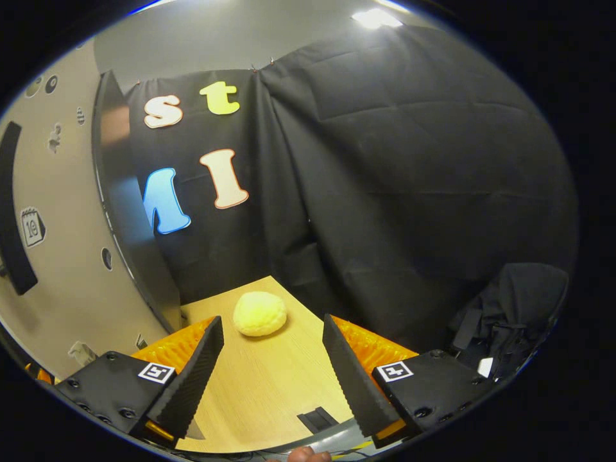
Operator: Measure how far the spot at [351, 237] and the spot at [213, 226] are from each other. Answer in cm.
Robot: Approx. 59.4 centimetres
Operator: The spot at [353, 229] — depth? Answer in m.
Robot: Approx. 0.847 metres
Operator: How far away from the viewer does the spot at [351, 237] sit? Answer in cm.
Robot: Approx. 86.2 centimetres
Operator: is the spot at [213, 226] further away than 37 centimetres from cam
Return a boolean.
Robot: True
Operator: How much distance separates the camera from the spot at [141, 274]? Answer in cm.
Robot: Approx. 31.2 centimetres
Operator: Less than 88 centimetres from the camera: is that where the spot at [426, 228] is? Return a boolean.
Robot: True
